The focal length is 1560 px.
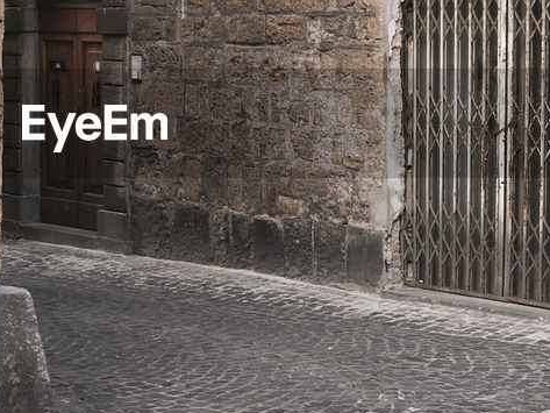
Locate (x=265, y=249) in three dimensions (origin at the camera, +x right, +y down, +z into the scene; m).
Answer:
(-0.07, 0.33, 12.07)

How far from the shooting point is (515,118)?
10.5m

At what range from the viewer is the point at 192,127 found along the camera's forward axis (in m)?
12.6

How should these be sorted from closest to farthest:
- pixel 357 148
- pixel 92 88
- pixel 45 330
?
1. pixel 45 330
2. pixel 357 148
3. pixel 92 88

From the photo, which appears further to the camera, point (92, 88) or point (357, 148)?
point (92, 88)

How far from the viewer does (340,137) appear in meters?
11.5

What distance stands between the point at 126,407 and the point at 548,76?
162 inches

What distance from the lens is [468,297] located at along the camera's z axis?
10809mm

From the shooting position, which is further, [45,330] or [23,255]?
[23,255]

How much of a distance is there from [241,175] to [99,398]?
465 cm

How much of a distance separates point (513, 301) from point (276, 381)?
2.82 m

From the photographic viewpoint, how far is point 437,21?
10934 mm

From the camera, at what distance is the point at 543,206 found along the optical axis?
1040cm

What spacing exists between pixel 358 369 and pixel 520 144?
2.61 m

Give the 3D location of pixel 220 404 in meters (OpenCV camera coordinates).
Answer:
(-0.27, 0.97, 7.72)

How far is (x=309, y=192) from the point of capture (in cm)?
1171

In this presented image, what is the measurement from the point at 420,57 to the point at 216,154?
2.11m

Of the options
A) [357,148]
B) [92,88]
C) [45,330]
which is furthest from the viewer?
[92,88]

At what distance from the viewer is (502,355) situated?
9.05 metres

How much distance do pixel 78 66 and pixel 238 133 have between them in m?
2.47

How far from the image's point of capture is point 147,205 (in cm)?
1302

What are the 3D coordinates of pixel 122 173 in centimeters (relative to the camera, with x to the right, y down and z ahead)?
(-130, -28, 1323)
